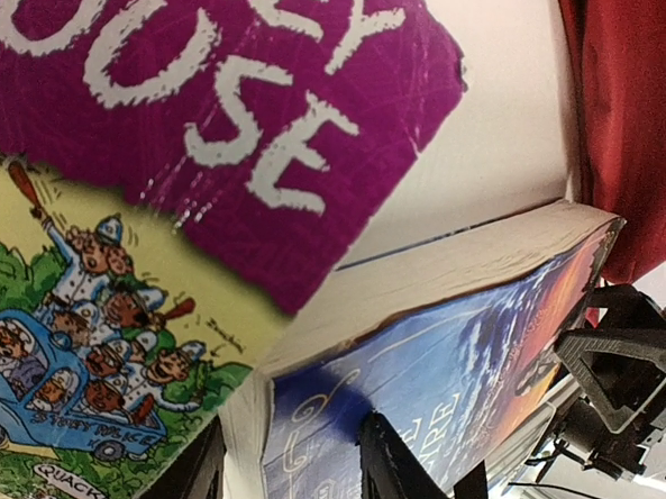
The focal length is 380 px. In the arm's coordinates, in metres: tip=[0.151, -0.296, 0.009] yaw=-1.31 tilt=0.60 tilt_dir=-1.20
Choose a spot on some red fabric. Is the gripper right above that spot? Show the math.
Red fabric: pixel (607, 42)
Where the gripper would land: (298, 428)
Offset right in the image ≈ 0.163 m
Offset up in the image ≈ 0.120 m
Image right, in the arm's axes = (cos(yaw), sin(yaw)) = (cos(-1.31), sin(-1.31)) = (0.258, -0.966)
Image up, in the arm's axes = (-sin(yaw), cos(yaw)) = (0.966, 0.258)
Move = offset right · image right + offset up · image up = 0.163 · (0.258, -0.966) + 0.120 · (0.966, 0.258) = (0.158, -0.126) m
Goal = tip + move = (0.151, -0.296) + (0.158, -0.126) = (0.309, -0.422) m
Distance to move = √(0.158² + (-0.126)²) = 0.202 m
Lined up (within 0.02 m)? 0.202 ≥ 0.02, so no
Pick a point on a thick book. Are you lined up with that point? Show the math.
Thick book: pixel (435, 334)
Where the gripper would land: (298, 428)
Offset right in the image ≈ 0.030 m
Offset up in the image ≈ 0.027 m
Image right, in the arm's axes = (cos(yaw), sin(yaw)) = (cos(-1.31), sin(-1.31)) = (0.258, -0.966)
Image up, in the arm's axes = (-sin(yaw), cos(yaw)) = (0.966, 0.258)
Move = offset right · image right + offset up · image up = 0.030 · (0.258, -0.966) + 0.027 · (0.966, 0.258) = (0.034, -0.022) m
Goal = tip + move = (0.151, -0.296) + (0.034, -0.022) = (0.185, -0.318) m
Distance to move = √(0.034² + (-0.022)²) = 0.040 m
Lined up (within 0.02 m)? 0.040 ≥ 0.02, so no
